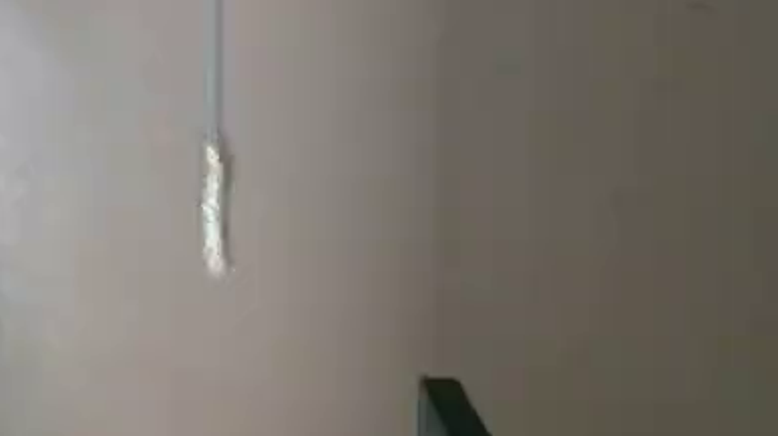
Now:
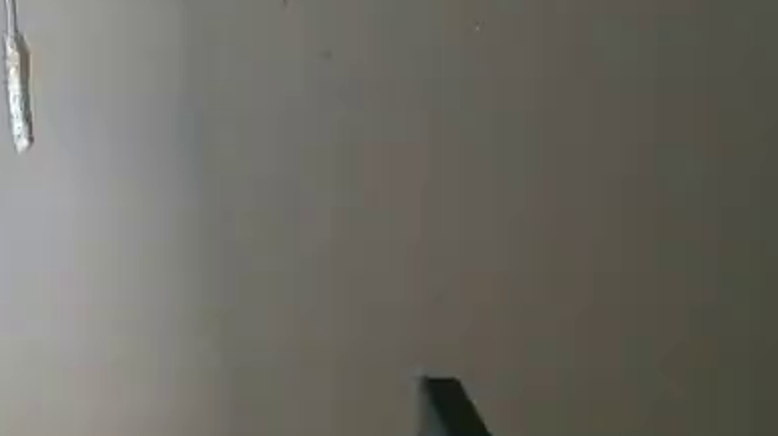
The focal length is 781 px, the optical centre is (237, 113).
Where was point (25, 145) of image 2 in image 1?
[218, 267]
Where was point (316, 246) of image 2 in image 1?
[567, 421]
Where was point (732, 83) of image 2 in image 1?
out of view
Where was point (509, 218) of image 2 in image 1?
out of view
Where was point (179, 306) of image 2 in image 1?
out of view
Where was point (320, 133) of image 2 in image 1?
[595, 295]
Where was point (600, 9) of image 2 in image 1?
out of view
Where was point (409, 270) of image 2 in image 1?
out of view
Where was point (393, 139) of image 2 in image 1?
[691, 313]
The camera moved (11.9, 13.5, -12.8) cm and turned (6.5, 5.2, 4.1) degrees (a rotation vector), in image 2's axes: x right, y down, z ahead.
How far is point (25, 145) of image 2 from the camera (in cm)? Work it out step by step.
In image 1: (218, 267)
Lens distortion: small
With the camera's turn undone = (218, 267) rotated by (-6.5, -5.2, -4.1) degrees = (160, 366)
Parallax in y = 366 - 145 = 221 px
Pixels from centre = 366 - 113 = 253 px
Depth = (focal length * move down - pixels from centre * move ahead) / parallax = (781 * 13.5 - 253 * (-12.8)) / 221 = (10543.5 - (-3238.4)) / 221 = 13781.9 / 221 = 62.4 cm
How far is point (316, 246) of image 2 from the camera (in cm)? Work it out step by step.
In image 1: (567, 421)
Lens distortion: small
With the camera's turn undone = (567, 421) rotated by (-6.5, -5.2, -4.1) degrees = (525, 492)
Parallax in y = 492 - 246 = 246 px
Pixels from centre = 492 - 113 = 379 px
Depth = (focal length * move down - pixels from centre * move ahead) / parallax = (781 * 13.5 - 379 * (-12.8)) / 246 = (10543.5 - (-4851.2)) / 246 = 15394.7 / 246 = 62.6 cm
